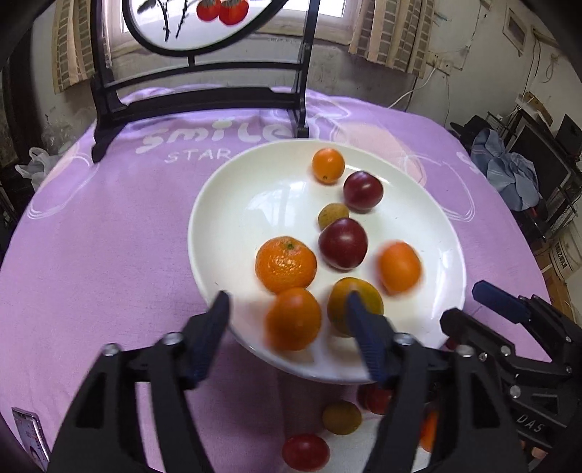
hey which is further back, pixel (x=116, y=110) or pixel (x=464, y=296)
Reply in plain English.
Pixel (x=116, y=110) is the more distant one.

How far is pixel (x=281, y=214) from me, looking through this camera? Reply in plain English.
Pixel (x=281, y=214) sits about 213 millimetres away.

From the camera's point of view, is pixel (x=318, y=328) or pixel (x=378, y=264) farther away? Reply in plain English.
Pixel (x=378, y=264) is deeper.

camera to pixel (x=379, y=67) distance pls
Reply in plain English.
Close to 715 millimetres.

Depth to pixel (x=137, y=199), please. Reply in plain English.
206 millimetres from the camera.

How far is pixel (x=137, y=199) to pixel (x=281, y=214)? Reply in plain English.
Around 163 millimetres, point to point.

